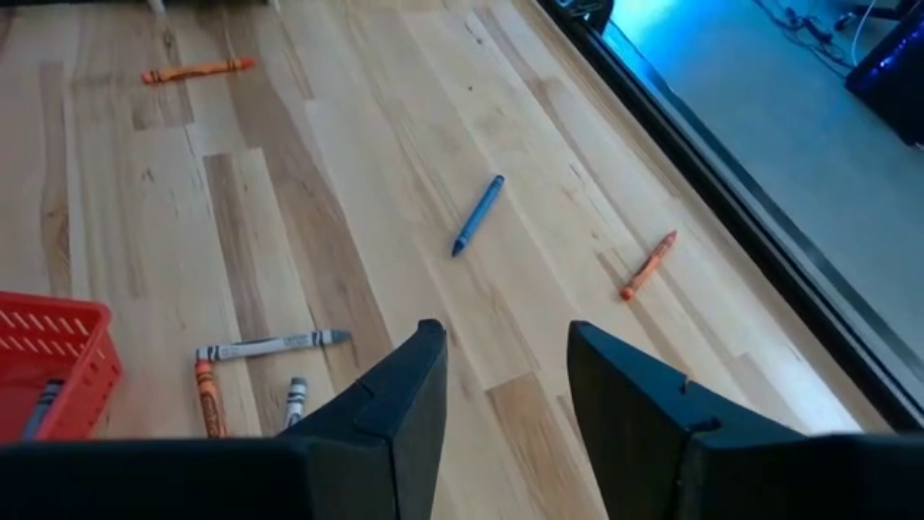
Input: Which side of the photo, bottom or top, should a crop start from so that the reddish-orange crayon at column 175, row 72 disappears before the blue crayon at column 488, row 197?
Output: top
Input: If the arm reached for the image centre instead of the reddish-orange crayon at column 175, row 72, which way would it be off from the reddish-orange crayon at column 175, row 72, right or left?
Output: right
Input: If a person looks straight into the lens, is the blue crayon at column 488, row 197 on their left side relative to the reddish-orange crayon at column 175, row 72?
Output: yes
